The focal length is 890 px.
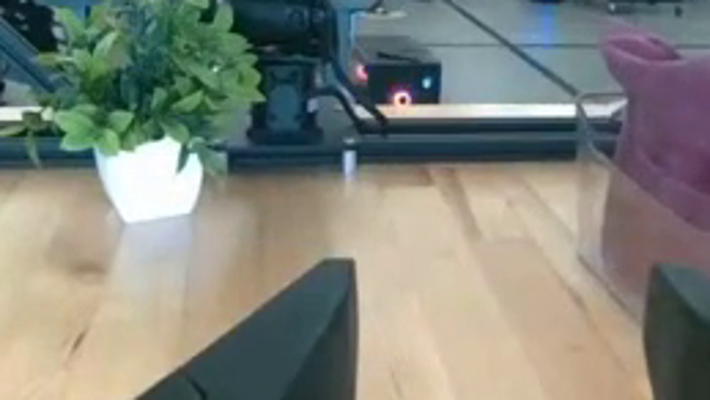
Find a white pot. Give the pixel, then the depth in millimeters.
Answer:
(149, 182), 606 millimeters

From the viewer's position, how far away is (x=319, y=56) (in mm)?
748

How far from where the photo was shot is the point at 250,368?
7.7 centimetres

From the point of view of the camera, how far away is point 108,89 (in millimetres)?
582

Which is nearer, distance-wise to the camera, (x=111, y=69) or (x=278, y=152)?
(x=111, y=69)

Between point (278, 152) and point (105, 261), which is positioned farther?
point (278, 152)

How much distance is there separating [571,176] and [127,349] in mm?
422

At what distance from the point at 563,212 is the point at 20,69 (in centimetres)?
42.6

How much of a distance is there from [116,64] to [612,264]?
343 mm

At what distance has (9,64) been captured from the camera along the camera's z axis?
0.692m

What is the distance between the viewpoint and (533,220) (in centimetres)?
65.8

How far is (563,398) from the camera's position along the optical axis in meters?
0.440

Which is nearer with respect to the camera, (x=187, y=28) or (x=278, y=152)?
(x=187, y=28)

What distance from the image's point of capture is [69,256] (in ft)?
1.939

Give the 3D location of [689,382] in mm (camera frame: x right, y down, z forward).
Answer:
(35, 19, 91)

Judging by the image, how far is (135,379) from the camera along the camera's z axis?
45.6 cm

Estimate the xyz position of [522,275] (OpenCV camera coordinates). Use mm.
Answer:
(108, 48, 572)

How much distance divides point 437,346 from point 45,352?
0.675 ft
